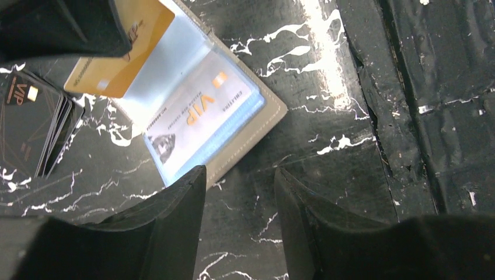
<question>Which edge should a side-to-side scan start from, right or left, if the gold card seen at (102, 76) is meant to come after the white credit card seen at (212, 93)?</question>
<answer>right</answer>
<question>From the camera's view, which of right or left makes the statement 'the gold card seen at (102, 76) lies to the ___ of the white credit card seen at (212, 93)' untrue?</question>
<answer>right</answer>
